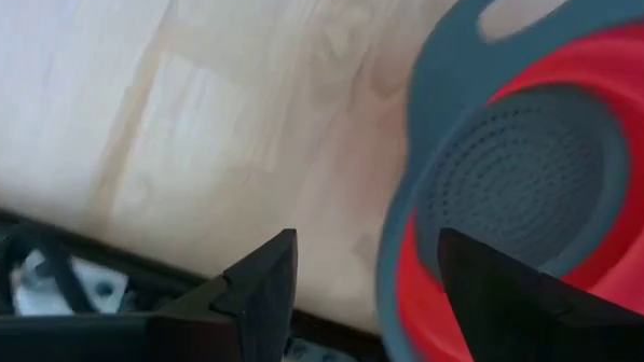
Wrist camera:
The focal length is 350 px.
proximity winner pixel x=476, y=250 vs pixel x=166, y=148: pixel x=476, y=250
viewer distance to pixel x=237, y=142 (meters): 0.193
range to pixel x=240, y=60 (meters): 0.179
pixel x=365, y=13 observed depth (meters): 0.175
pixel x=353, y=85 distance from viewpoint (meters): 0.187
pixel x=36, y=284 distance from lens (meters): 0.190
